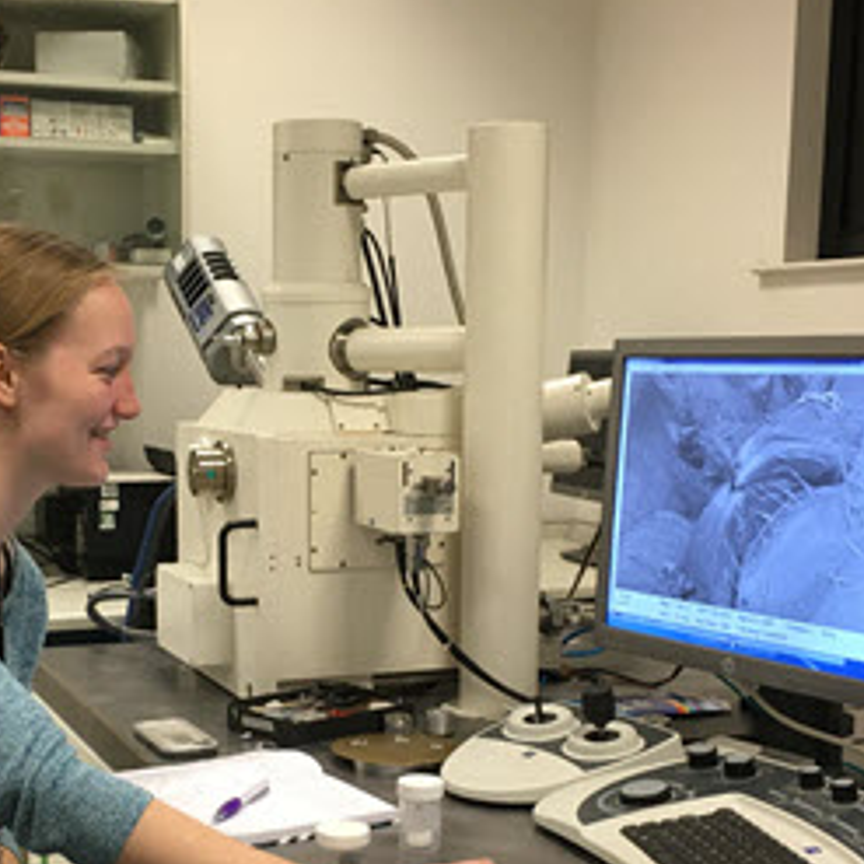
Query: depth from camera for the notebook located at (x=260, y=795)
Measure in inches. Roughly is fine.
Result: 76 inches
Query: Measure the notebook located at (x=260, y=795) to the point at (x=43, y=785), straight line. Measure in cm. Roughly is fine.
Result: 26 centimetres
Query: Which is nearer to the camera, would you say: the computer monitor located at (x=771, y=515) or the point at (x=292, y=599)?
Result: The computer monitor located at (x=771, y=515)
